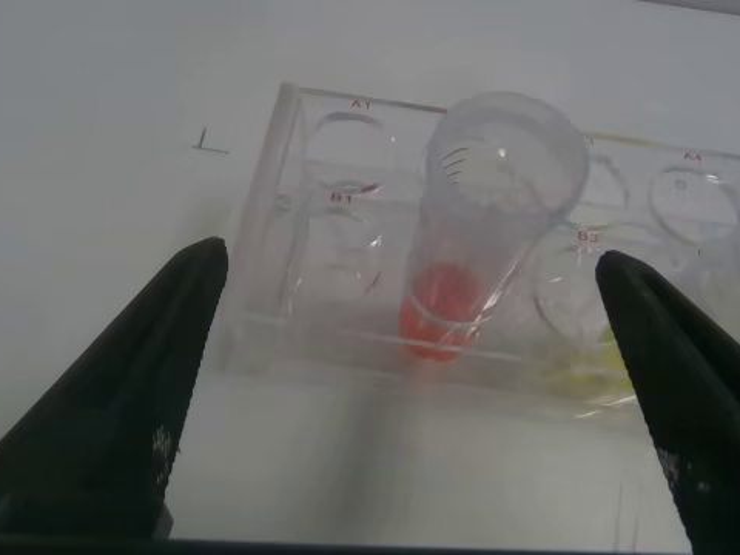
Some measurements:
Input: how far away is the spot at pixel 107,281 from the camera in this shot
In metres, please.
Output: 0.209 m
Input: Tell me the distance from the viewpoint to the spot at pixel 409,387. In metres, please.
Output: 0.197 m
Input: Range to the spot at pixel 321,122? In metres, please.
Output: 0.249 m
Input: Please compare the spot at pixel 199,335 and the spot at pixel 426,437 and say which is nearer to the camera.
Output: the spot at pixel 199,335
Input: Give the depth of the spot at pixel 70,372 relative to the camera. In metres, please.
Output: 0.079 m
